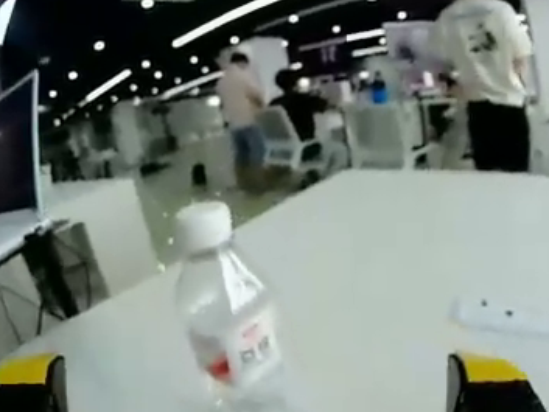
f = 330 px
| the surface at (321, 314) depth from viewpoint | 14 inches |
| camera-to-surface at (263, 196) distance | 133 inches |
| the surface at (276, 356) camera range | 8 inches |
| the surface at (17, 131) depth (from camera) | 16 inches |
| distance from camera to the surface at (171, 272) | 20 inches |
